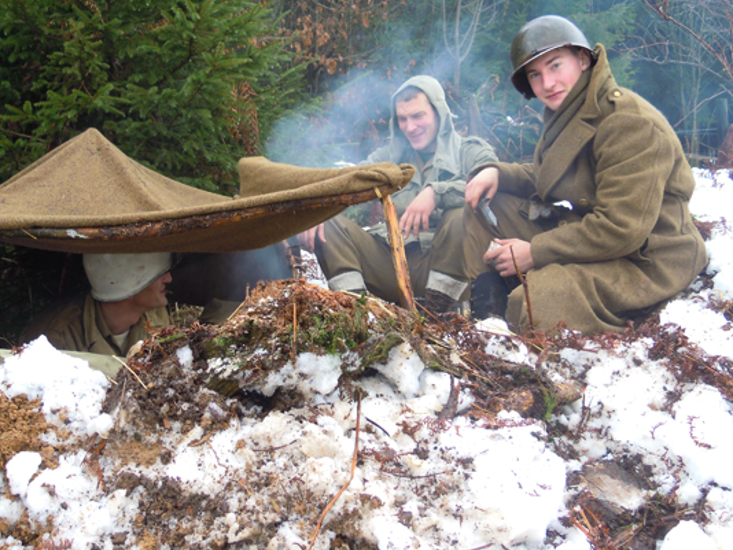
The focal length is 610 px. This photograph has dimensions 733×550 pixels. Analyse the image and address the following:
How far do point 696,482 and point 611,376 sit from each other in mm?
473

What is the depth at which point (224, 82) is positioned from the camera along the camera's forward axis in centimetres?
309

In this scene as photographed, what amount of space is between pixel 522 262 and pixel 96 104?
2.27 meters

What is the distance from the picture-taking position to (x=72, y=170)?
2585 mm

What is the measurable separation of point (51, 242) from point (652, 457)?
2.30m

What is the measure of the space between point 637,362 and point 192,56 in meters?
2.53

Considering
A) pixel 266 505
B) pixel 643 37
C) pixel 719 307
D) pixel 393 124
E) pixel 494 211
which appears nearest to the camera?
pixel 266 505

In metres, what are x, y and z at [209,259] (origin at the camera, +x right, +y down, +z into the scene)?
(-0.84, -0.08, 3.22)

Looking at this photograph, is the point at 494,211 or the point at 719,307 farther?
the point at 494,211

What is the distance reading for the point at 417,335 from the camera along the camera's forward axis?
2.15 m

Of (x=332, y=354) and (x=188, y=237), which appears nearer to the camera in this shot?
(x=332, y=354)

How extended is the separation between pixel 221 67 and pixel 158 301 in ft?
4.11

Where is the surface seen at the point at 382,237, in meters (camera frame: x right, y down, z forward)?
(0.10, -0.26, 4.12)

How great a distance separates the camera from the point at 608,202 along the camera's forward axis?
3.00 meters

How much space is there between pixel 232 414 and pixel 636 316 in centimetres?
218

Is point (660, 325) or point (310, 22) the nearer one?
point (660, 325)

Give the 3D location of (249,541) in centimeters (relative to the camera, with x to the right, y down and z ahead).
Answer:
(-31, 69, 160)

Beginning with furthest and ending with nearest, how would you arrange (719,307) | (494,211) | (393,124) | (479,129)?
(479,129) > (393,124) > (494,211) > (719,307)

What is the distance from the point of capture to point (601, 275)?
3.03 metres

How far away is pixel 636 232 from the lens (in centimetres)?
295

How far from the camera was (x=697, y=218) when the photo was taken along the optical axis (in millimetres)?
4050

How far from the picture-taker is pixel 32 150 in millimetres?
2990

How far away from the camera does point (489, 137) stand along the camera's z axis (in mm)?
8953
